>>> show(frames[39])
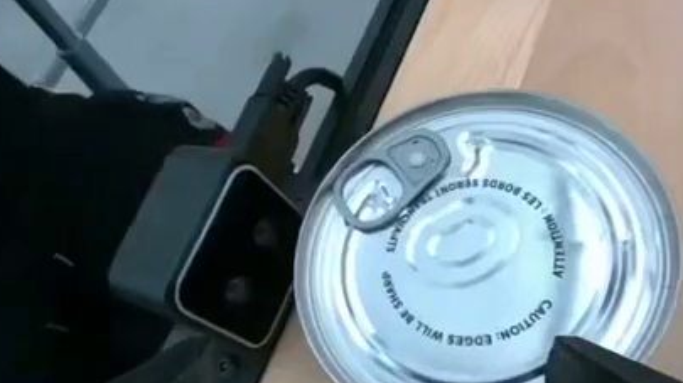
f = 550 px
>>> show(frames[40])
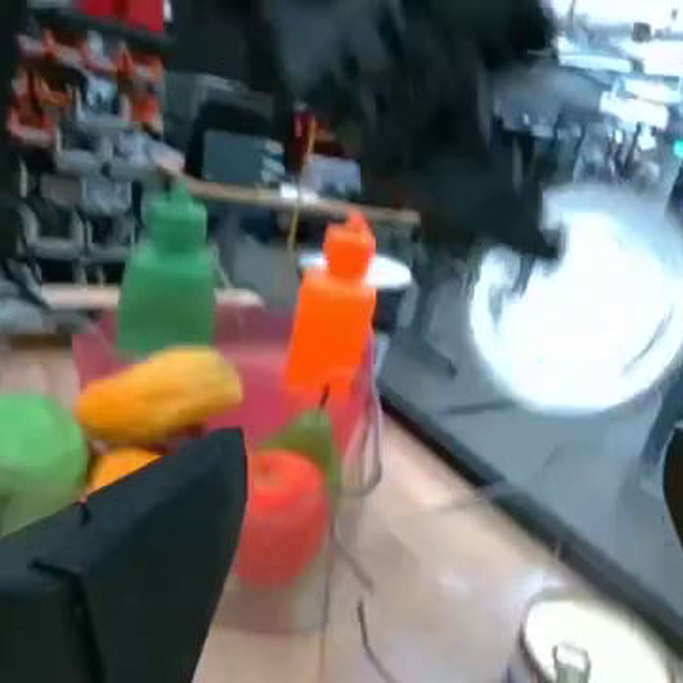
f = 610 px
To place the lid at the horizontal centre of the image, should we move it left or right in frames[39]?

Left

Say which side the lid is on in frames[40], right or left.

Left

